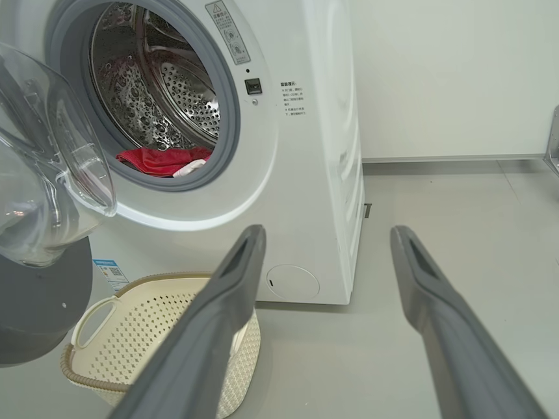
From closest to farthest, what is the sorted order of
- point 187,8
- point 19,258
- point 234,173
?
1. point 19,258
2. point 187,8
3. point 234,173

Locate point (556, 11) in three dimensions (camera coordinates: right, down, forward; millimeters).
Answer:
(678, -492, 720)

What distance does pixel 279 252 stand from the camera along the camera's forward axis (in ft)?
1.967

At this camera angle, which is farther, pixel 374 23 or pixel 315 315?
pixel 374 23

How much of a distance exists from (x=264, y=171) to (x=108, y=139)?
0.306 meters

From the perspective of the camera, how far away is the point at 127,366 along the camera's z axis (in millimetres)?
616

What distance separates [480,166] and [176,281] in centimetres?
103.9

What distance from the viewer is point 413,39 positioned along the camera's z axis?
0.846 meters

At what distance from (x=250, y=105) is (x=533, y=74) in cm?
81.7

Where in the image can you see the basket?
(95, 310)

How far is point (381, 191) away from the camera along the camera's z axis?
1.051 m

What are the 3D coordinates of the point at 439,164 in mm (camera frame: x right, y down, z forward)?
(589, -169, 1132)

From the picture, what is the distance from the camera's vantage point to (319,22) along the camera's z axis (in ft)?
1.402

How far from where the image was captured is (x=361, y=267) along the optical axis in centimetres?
75.1

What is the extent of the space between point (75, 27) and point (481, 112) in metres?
0.965

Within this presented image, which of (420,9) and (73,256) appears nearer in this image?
(73,256)

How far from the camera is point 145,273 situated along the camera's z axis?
0.738 metres

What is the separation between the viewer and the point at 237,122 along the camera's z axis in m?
0.510
